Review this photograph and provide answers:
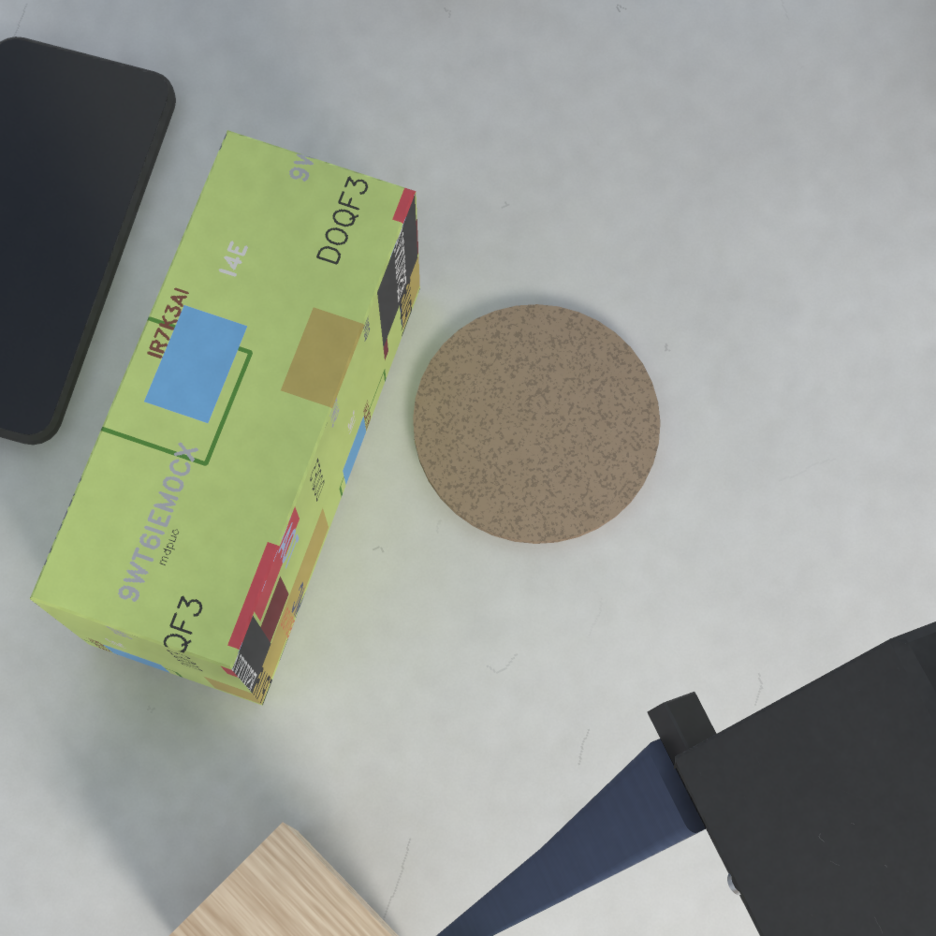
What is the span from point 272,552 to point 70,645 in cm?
11.9

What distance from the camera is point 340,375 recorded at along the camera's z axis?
0.52 metres

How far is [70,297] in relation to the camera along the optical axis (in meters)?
0.61

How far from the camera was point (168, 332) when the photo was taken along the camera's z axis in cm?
52.1

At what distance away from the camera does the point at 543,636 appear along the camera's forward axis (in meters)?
0.59

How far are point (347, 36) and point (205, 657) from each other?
27.4 centimetres

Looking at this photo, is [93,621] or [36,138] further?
[36,138]

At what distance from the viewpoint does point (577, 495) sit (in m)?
0.60

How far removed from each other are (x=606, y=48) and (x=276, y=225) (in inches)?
7.27

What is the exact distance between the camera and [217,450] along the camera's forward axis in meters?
0.51

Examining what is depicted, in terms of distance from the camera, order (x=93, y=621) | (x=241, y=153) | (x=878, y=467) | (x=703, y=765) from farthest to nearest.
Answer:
(x=878, y=467), (x=241, y=153), (x=93, y=621), (x=703, y=765)

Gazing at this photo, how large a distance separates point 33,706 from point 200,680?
6.3cm

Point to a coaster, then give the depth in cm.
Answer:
(536, 423), 60.2 cm

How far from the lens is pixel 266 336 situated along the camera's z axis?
1.711 ft

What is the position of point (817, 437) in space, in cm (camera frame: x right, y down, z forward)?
(12.8, -1.1, 60.7)

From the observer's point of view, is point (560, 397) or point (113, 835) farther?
point (560, 397)

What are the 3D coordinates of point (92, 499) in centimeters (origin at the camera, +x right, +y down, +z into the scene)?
(-11.5, 1.0, 50.7)

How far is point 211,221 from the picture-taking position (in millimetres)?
531
